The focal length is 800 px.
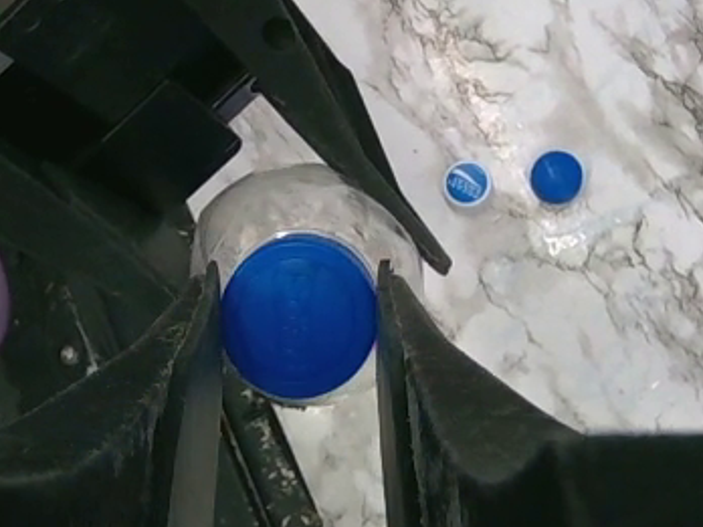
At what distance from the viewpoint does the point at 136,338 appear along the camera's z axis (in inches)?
20.42

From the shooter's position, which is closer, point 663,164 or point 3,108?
point 3,108

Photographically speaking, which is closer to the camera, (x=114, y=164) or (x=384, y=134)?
(x=114, y=164)

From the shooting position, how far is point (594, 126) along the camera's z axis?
0.475 meters

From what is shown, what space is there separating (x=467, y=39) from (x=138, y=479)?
1.529 ft

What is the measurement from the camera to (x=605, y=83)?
477 mm

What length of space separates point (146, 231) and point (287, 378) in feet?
0.327

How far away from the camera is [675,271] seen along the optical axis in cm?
45.6

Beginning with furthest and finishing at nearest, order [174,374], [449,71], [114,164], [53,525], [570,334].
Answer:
[449,71], [570,334], [114,164], [174,374], [53,525]

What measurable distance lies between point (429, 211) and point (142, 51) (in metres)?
0.305

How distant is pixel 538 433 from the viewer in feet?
0.253

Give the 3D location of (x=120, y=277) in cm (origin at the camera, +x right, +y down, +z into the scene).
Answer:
(-6.1, 0.3, 20.8)

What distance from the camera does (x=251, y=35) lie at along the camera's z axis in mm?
191

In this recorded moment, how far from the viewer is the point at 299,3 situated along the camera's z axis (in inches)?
20.65

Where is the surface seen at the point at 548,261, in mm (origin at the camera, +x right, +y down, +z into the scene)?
(116, -2, 471)

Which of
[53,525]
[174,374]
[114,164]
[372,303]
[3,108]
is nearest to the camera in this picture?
[53,525]

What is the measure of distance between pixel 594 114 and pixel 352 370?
14.89 inches

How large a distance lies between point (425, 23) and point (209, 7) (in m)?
0.346

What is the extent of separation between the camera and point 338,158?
0.207m

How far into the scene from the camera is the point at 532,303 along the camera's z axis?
1.541 ft

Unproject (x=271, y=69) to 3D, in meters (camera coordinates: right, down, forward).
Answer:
(-0.020, -0.049, 0.196)

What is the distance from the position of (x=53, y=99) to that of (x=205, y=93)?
0.049 m

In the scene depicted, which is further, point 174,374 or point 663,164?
point 663,164
